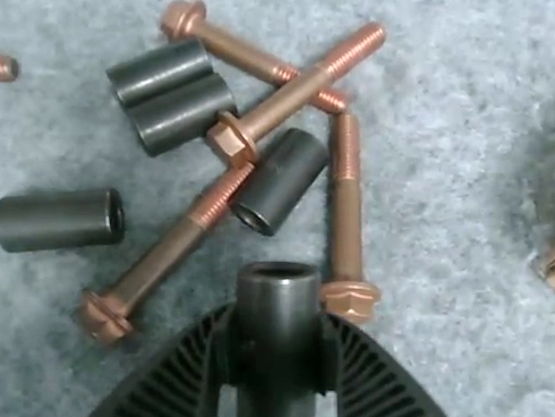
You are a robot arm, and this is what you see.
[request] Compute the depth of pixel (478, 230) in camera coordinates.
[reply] Around 0.173 metres.
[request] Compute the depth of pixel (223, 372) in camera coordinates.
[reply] Around 0.112 metres.
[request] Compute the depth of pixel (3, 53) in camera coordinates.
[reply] Around 0.198 metres.
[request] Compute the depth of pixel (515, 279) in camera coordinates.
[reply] Around 0.166 metres.
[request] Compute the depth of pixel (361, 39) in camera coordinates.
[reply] Around 0.184 metres.
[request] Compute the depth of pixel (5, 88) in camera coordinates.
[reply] Around 0.192 metres.
